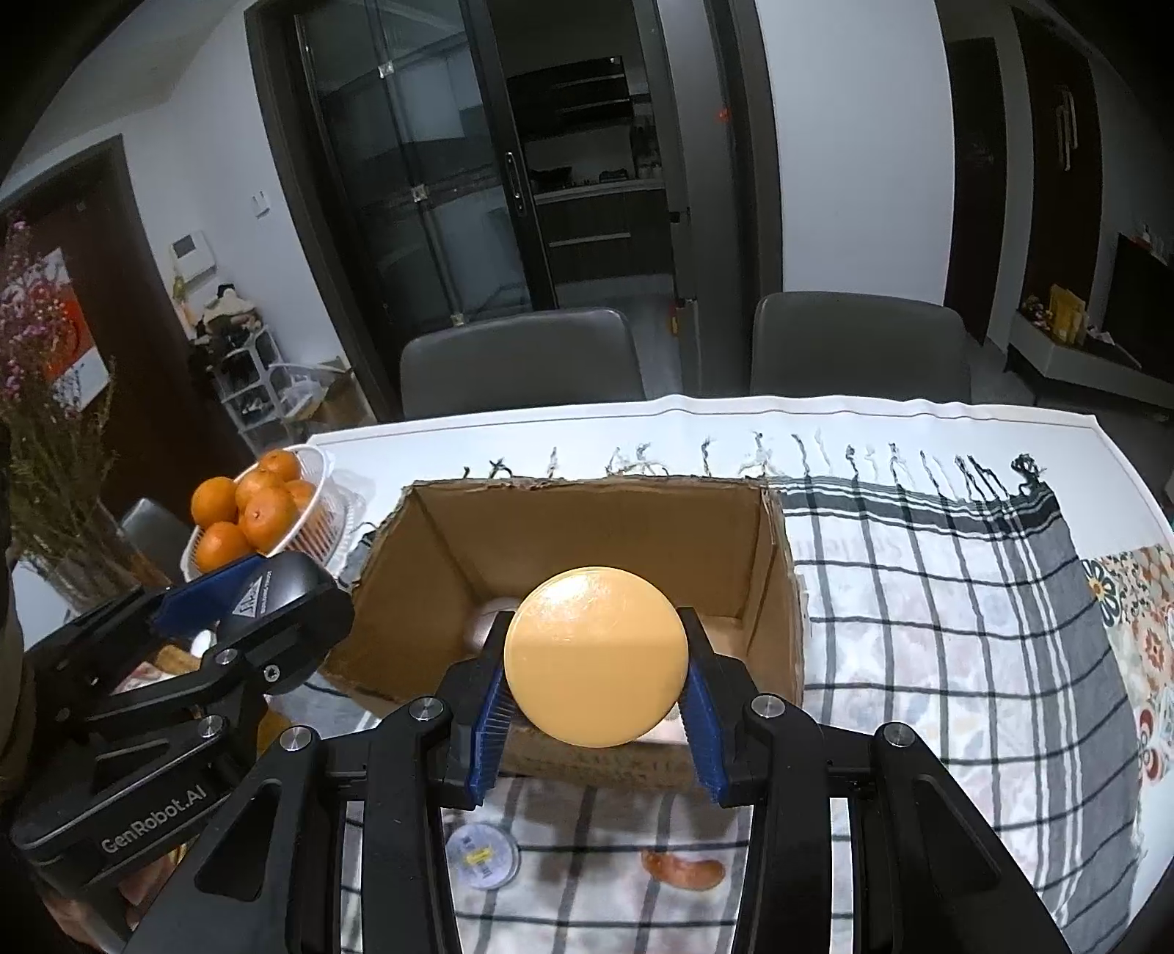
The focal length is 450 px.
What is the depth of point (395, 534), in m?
0.27
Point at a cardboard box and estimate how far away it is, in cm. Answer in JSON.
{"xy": [458, 544], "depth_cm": 32.2}
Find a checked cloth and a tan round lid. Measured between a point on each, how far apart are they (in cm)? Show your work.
Checked cloth: pixel (955, 621), depth ~ 28.4 cm
Tan round lid: pixel (596, 650), depth ~ 9.1 cm
Gap across the image ~ 31.5 cm
Depth gap = 28.4 - 9.1 = 19.3 cm
Total distance = sqrt(gap across the image**2 + depth gap**2) = sqrt(31.5**2 + 19.3**2) = 36.9 cm
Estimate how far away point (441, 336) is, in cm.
61.4
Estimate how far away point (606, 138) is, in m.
2.50
